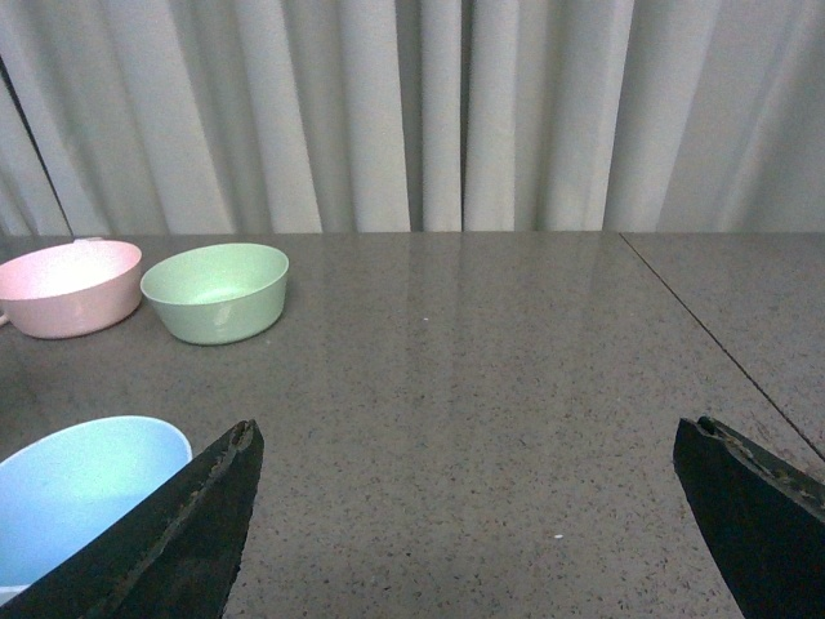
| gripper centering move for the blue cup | 15.4 centimeters to the left and 10.0 centimeters down |
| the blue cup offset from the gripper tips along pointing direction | 7.3 centimeters |
